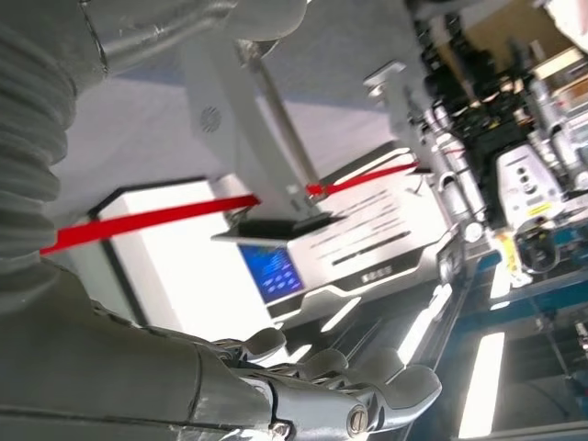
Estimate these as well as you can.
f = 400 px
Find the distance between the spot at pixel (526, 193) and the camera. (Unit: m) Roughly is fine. 1.5 meters
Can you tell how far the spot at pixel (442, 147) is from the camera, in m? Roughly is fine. 1.8 meters
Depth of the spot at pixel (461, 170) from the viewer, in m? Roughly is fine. 1.7 meters
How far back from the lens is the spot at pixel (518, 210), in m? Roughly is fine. 1.5 meters
